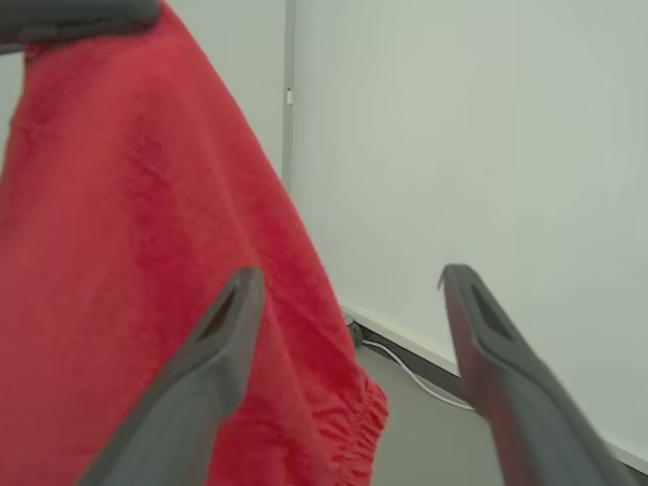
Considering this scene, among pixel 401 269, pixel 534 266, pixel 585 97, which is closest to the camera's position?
pixel 585 97

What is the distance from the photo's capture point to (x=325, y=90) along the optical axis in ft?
2.57

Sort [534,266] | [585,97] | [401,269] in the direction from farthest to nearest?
[401,269] > [534,266] > [585,97]

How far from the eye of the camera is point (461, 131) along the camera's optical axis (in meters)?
0.65

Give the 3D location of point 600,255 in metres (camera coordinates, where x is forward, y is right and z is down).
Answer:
(0.562, 0.345, 0.015)

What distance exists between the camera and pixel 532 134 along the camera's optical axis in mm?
583

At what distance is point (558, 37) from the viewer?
0.54 m

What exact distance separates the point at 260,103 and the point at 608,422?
68.8 cm

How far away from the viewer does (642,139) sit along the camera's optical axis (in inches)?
19.88

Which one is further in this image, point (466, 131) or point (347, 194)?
point (347, 194)

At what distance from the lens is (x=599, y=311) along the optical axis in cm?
57.7

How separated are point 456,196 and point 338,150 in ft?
0.74

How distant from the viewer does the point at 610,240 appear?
55.1 cm

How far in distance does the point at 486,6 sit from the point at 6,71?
56.5 cm

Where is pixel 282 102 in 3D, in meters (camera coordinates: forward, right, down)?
(0.788, -0.069, -0.241)

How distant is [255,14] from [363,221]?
0.37 m

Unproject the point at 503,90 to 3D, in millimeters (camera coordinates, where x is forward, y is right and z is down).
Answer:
(595, 235, -199)

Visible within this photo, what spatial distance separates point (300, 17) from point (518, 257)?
52.7cm

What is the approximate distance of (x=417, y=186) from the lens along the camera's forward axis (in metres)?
0.71

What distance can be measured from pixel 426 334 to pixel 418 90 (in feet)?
1.27

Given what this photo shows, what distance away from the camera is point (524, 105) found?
58.1 cm

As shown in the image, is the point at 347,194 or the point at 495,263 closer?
the point at 495,263

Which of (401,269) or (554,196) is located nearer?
(554,196)
